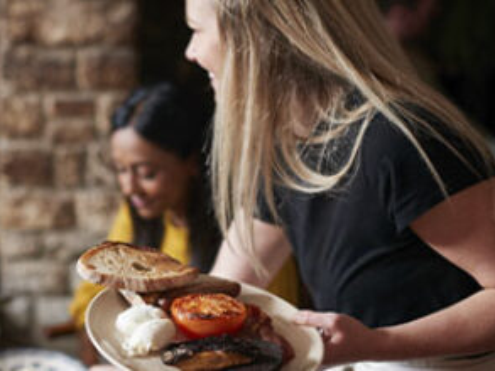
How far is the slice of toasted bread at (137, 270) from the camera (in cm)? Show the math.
Endpoints: (79, 257), (193, 280)
Physical span: about 15.0 cm
Span in the image = sqrt((193 - 79)^2 + (280 - 257)^2) = 116 px
Focal length: about 850 px
Depth = focal length * physical span / span in the image = 850 * 15.0 / 116 = 109.9 cm
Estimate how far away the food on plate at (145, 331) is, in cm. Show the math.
Endpoints: (116, 330), (176, 330)
Physical span: about 7.3 cm
Span in the image = 176 - 116 = 60 px
Depth = focal length * physical span / span in the image = 850 * 7.3 / 60 = 103.4 cm
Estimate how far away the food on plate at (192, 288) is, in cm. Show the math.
Endpoints: (146, 302), (238, 282)
Physical span: about 12.4 cm
Span in the image = sqrt((238 - 146)^2 + (302 - 282)^2) = 94 px
Depth = focal length * physical span / span in the image = 850 * 12.4 / 94 = 112.1 cm
